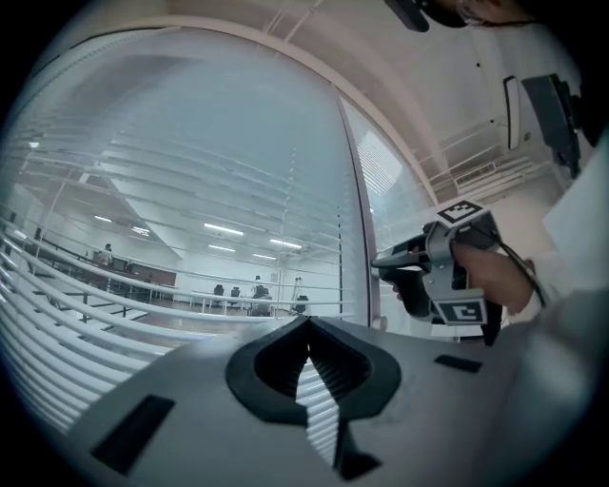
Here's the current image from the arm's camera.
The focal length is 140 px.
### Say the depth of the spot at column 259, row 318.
16.5 cm.

